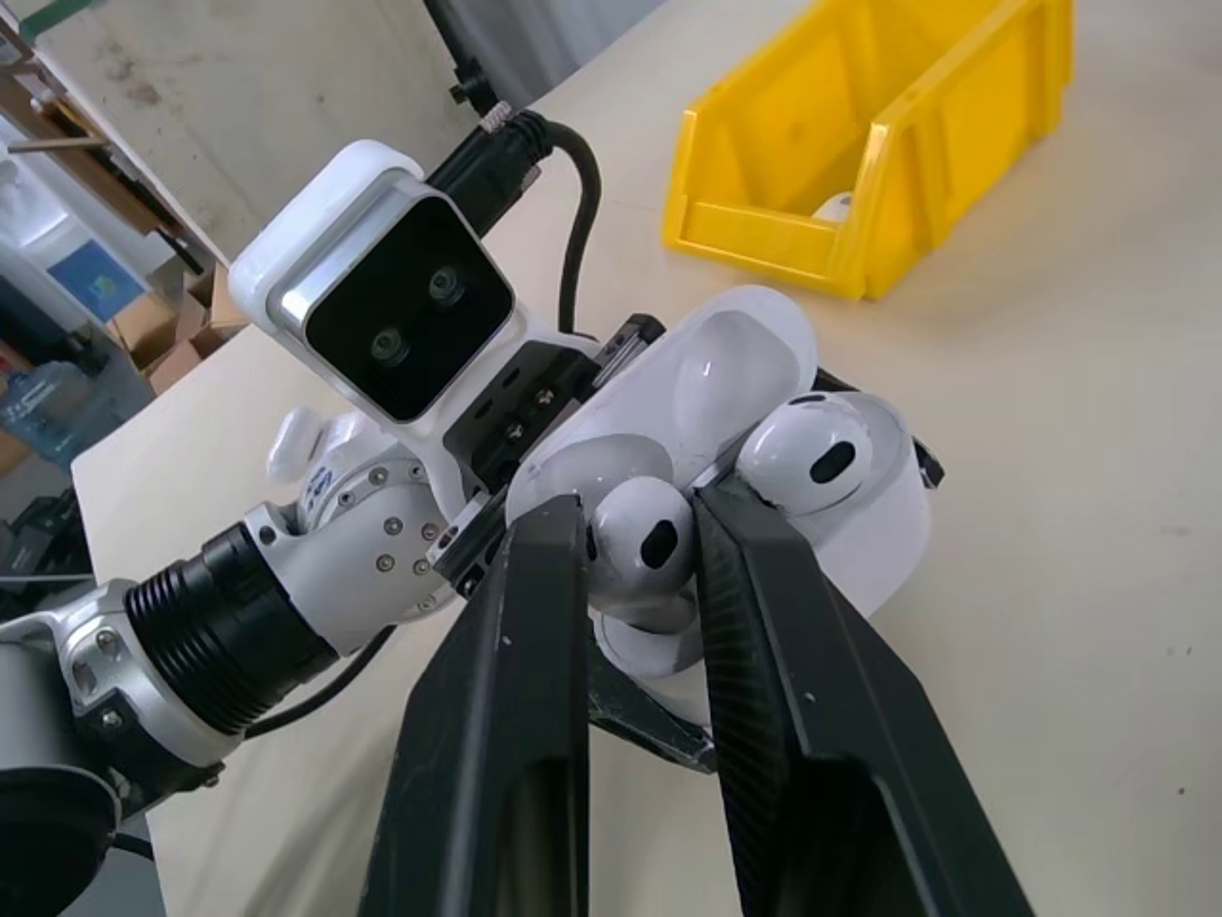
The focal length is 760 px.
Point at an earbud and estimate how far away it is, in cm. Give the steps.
Position in the image: (804, 459)
Edge pixels: (769, 414), (849, 494)
Span in the image = sqrt((849 - 769)**2 + (494 - 414)**2) = 113 px
Real span ~ 1.7 cm
Distance = focal length * real span / span in the image = 760 * 1.7 / 113 = 11.4 cm
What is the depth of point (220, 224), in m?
0.80
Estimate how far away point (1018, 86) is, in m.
0.34
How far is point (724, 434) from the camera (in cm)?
12.1
